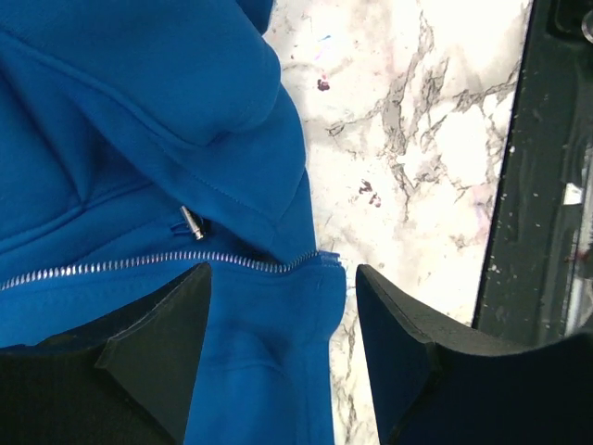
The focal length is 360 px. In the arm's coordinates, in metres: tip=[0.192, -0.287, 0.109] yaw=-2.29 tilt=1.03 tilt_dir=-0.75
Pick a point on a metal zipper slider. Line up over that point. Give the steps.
Metal zipper slider: at (196, 229)
Going straight down, the gripper lands at: (281, 275)
Error right in the picture ≈ -0.049 m
Error up in the picture ≈ 0.026 m
Picture right, in the arm's axes = (cos(yaw), sin(yaw)) = (cos(-2.29), sin(-2.29)) = (-0.659, -0.752)
Picture up, in the arm's axes = (-sin(yaw), cos(yaw)) = (0.752, -0.659)
Move = error right × picture right + error up × picture up = -0.049 × (-0.659, -0.752) + 0.026 × (0.752, -0.659) = (0.052, 0.020) m
Target = tip + move = (0.192, -0.287) + (0.052, 0.020) = (0.244, -0.267) m
Distance to move = √(0.052² + 0.020²) = 0.056 m
Lined up before the move (within 0.02 m)? 0.056 ≥ 0.02, so no
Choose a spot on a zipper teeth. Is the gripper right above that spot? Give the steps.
Zipper teeth: at (114, 266)
Going straight down, the gripper lands at: (281, 275)
Error right in the picture ≈ -0.081 m
Error up in the picture ≈ 0.003 m
Picture right, in the arm's axes = (cos(yaw), sin(yaw)) = (cos(-2.29), sin(-2.29)) = (-0.659, -0.752)
Picture up, in the arm's axes = (-sin(yaw), cos(yaw)) = (0.752, -0.659)
Move = error right × picture right + error up × picture up = -0.081 × (-0.659, -0.752) + 0.003 × (0.752, -0.659) = (0.056, 0.059) m
Target = tip + move = (0.192, -0.287) + (0.056, 0.059) = (0.248, -0.228) m
Distance to move = √(0.056² + 0.059²) = 0.081 m
Lined up (within 0.02 m)? 0.081 ≥ 0.02, so no
